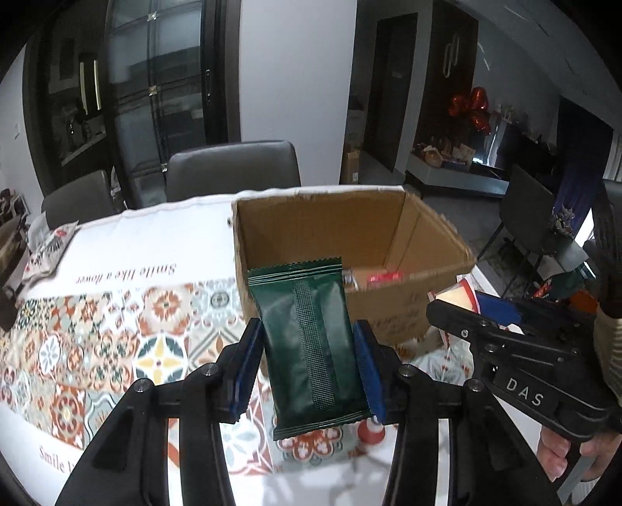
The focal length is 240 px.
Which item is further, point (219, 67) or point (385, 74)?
point (385, 74)

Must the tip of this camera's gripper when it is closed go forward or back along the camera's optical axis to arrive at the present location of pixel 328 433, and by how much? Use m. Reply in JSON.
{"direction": "forward", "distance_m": 0.088}

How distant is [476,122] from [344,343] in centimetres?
274.2

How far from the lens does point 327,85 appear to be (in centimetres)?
102.5

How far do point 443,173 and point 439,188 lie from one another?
0.750 ft

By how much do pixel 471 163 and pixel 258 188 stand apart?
2.555 m

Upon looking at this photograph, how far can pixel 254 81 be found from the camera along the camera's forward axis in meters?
0.934

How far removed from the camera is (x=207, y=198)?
0.557 m

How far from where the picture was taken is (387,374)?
0.081 m

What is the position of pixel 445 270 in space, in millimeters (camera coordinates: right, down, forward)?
(124, 5, 192)

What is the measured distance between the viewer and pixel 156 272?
0.375 meters

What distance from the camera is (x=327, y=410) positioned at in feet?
0.337

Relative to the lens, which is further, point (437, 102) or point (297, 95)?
point (437, 102)

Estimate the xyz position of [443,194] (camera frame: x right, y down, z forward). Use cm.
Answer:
(150.3, -78.8, 227.8)

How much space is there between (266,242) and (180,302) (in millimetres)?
173

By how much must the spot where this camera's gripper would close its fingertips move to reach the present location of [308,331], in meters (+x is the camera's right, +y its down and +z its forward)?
(0.000, -0.001, -0.010)

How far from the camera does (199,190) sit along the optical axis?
0.583 m

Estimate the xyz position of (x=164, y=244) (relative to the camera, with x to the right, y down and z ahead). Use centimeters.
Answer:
(-29.8, -4.2, 42.9)

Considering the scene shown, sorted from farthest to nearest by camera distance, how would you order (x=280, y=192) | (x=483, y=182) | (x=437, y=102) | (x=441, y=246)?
1. (x=483, y=182)
2. (x=437, y=102)
3. (x=280, y=192)
4. (x=441, y=246)

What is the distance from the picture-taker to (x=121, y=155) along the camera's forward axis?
41.12 inches

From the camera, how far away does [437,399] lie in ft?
0.200

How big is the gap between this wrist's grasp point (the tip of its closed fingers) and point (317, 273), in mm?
31

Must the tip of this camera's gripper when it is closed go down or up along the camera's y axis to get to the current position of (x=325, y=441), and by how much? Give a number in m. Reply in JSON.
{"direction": "down", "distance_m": 0.160}

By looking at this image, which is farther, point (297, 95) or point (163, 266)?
point (297, 95)

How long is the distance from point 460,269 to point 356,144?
3.633m

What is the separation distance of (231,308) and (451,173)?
8.151 ft

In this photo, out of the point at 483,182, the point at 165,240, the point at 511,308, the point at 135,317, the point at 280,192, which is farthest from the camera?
the point at 483,182
